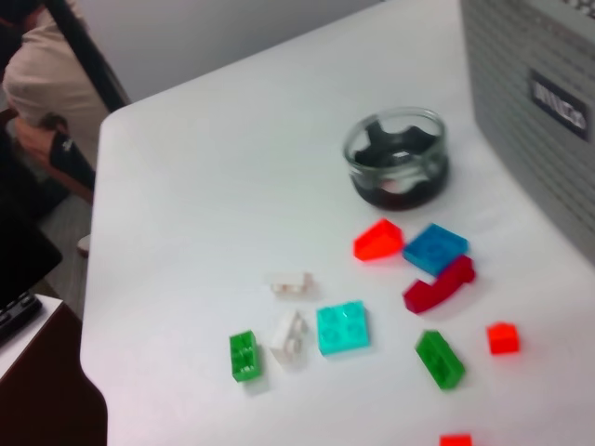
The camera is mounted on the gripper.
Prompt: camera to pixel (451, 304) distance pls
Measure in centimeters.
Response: That's 36.0 centimeters.

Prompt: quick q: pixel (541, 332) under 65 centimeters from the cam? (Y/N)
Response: Y

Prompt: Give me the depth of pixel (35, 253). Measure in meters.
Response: Depth: 0.703 meters.

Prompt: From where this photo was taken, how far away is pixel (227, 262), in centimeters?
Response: About 45.3 centimeters from the camera.

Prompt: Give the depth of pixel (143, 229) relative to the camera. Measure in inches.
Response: About 20.4 inches from the camera.

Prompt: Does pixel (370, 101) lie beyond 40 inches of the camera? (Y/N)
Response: N

